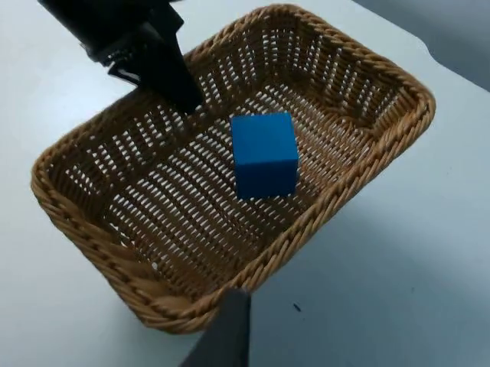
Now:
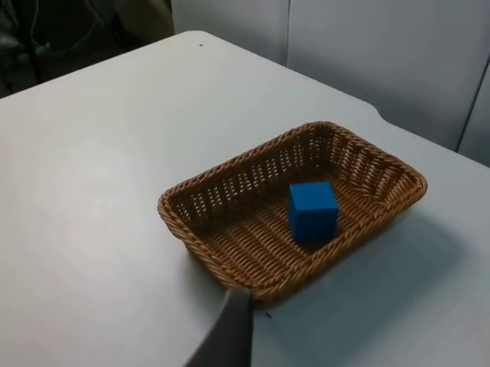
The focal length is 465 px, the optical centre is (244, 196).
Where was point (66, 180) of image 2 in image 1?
[59, 129]
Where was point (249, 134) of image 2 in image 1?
hidden
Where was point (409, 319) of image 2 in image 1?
[461, 323]
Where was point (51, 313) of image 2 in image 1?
[44, 299]
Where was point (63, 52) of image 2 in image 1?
out of view
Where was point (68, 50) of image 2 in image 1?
out of view
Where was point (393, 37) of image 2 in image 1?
out of view
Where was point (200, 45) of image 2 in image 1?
out of view
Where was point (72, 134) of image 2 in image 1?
[65, 70]
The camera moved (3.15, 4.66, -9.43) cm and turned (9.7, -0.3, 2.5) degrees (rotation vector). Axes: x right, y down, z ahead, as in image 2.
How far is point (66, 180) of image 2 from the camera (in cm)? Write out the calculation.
Match in image 1: (59, 129)
Lens distortion: small
With the camera's turn undone = (59, 129) rotated by (-9.7, 0.3, -2.5) degrees = (62, 216)
Parallax in y = 216 − 180 = 36 px
Pixels from centre = 216 − 196 = 20 px
Depth = (focal length × move down − pixels from centre × move ahead) ÷ parallax = (465 × 4.66 − 20 × (-9.43)) ÷ 36 = (2166.9 − (-188.6)) ÷ 36 = 2355.5 ÷ 36 = 65.4 cm
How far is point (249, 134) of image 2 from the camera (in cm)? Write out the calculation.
Match in image 1: hidden, so can't triangulate
Estimated depth ≈ 75.1 cm
